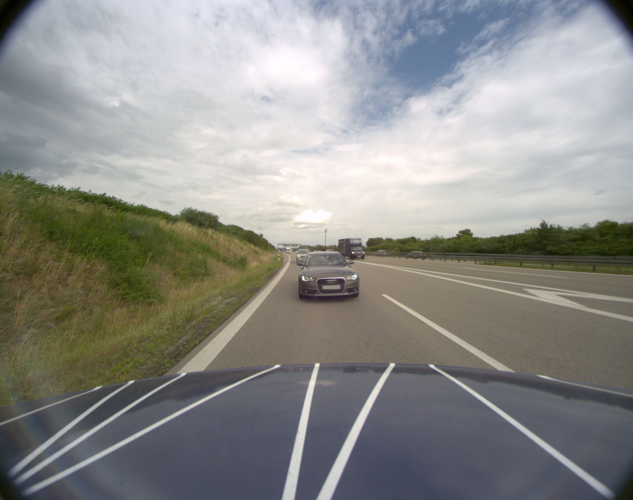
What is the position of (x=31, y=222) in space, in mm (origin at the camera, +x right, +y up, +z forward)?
(-10125, 1063, 7855)

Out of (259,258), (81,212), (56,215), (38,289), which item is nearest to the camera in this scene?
(38,289)

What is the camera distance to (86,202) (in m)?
19.7

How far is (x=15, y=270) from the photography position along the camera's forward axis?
19.3 feet

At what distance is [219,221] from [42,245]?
50897 mm

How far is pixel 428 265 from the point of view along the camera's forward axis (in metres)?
19.9

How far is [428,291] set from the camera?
8.12 metres

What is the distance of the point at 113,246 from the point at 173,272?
280cm

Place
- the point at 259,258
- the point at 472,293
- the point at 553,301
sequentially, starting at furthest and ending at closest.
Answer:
the point at 259,258 → the point at 472,293 → the point at 553,301

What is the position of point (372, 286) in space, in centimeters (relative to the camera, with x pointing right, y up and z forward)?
(238, -147, 974)

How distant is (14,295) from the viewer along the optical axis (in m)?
5.31

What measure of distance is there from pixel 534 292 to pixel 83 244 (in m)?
15.8

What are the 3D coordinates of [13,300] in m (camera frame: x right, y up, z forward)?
(-7.11, -1.11, 5.19)

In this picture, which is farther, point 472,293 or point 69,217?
point 69,217

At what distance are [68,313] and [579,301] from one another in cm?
1376

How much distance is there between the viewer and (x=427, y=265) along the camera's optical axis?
2101 cm

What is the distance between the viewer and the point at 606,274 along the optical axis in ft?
39.7

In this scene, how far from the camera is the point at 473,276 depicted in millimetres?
12041

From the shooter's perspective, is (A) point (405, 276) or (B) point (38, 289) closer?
(B) point (38, 289)

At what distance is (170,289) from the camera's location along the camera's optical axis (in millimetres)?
9630

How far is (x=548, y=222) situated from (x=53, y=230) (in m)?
49.3

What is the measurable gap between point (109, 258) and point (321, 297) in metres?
7.73

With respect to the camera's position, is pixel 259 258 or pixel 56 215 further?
pixel 259 258
